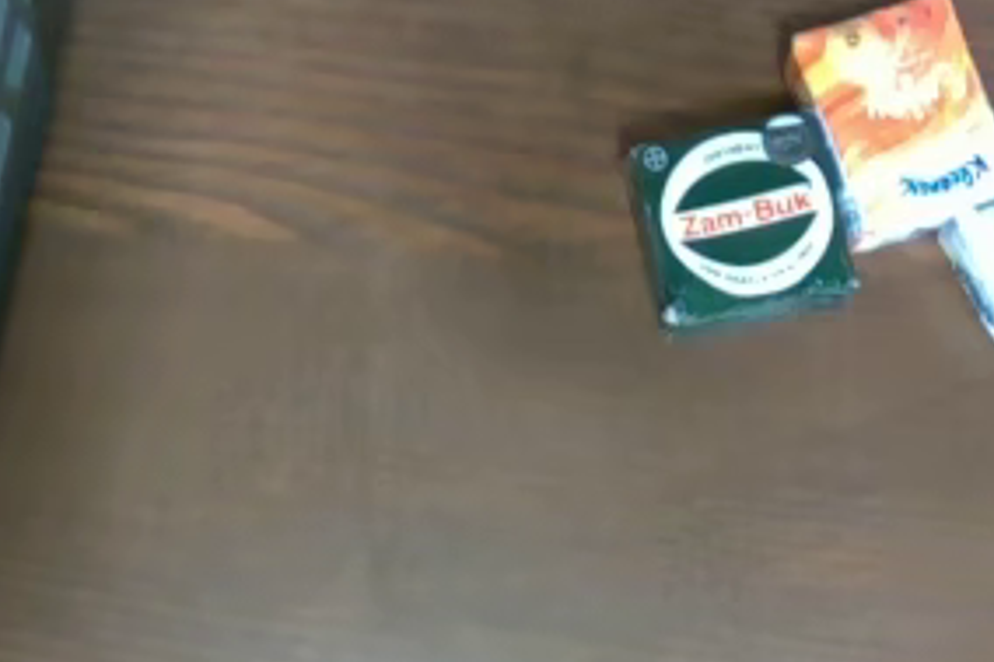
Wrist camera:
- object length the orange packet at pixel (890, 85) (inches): 2.8
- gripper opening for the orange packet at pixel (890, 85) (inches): 2.0
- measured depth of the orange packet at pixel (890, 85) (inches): 14.6
